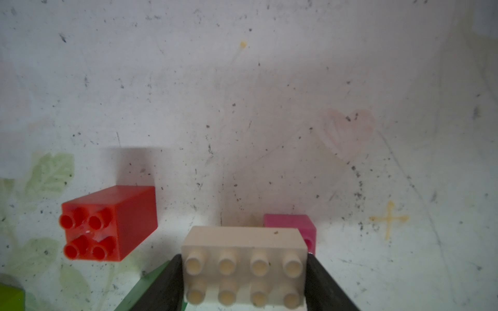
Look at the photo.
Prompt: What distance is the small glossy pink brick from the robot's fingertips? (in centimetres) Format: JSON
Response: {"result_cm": 3.4}

